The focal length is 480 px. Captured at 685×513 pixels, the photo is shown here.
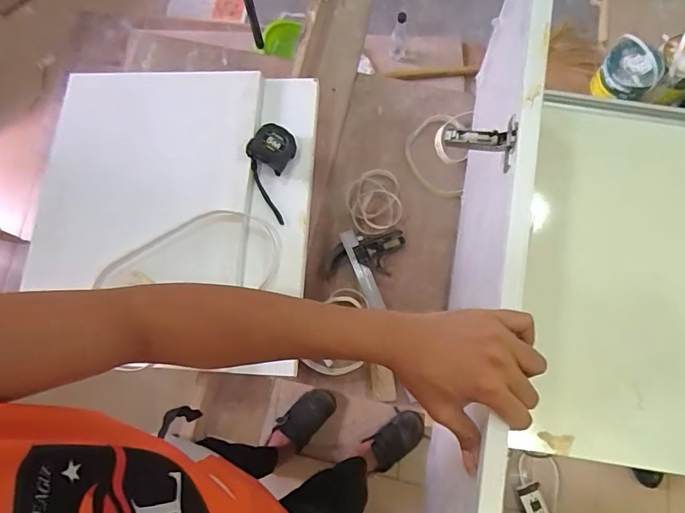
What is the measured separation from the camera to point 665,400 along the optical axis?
0.757m

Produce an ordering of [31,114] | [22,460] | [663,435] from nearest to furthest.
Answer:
[22,460] < [663,435] < [31,114]

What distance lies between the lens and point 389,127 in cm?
91.4

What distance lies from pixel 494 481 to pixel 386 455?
3.668ft

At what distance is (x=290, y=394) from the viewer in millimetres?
1542

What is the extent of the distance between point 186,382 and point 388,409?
896 millimetres

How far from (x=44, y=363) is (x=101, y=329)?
0.047 metres

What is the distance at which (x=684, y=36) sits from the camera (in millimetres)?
1497

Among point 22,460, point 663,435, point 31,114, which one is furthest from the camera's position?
point 31,114

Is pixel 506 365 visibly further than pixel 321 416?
No

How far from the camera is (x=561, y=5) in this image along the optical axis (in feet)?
5.704

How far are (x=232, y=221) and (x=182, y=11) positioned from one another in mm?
1631

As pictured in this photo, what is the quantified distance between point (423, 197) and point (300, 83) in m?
0.298

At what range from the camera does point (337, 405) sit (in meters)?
1.529

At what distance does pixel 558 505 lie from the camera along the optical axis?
4.848 feet

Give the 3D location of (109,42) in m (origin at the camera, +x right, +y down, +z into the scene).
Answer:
(-0.887, -0.817, 1.837)

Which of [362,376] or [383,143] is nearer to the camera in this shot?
[362,376]

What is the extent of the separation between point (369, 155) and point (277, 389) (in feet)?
3.079

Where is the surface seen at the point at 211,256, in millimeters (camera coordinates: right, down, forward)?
(-206, 1, 758)

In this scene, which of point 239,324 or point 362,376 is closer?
point 239,324

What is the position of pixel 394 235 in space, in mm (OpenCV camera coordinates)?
(91, -36, 842)

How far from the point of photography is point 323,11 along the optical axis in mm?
897

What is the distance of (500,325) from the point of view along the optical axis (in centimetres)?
44.2
